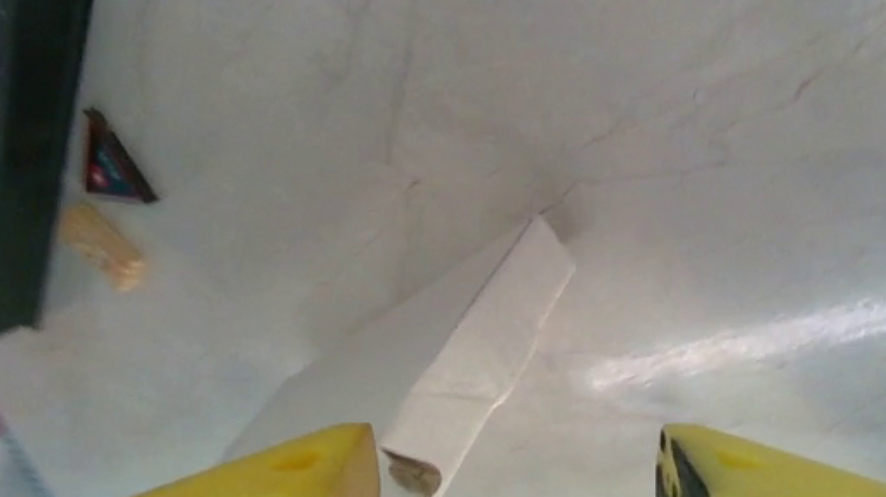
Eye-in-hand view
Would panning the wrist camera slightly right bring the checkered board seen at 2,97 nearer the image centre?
no
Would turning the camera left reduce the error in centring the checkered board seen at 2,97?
yes
